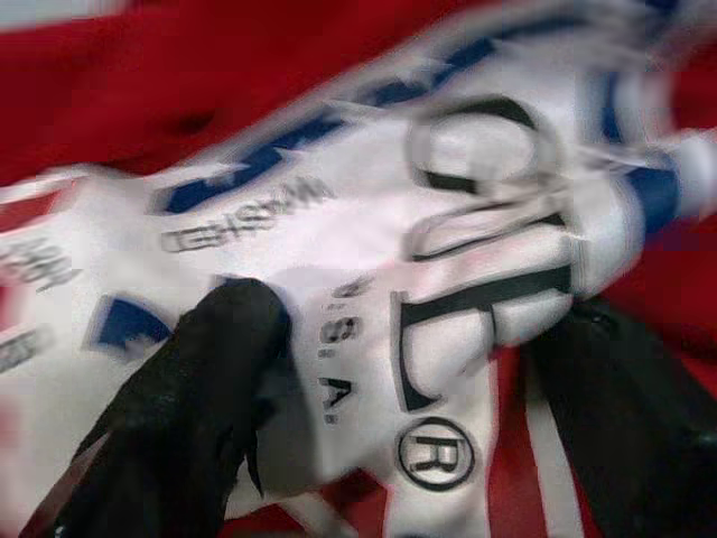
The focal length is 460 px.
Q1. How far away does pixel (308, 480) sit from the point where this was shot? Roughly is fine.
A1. 87 mm

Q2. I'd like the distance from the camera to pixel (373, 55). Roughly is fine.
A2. 128 mm

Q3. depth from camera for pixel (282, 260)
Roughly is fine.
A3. 110 mm

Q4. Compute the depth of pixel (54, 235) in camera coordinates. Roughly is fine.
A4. 118 mm

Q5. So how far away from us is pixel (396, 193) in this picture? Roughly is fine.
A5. 116 mm

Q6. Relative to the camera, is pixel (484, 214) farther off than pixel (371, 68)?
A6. Nope

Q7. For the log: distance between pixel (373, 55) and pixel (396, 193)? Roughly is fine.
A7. 43 mm

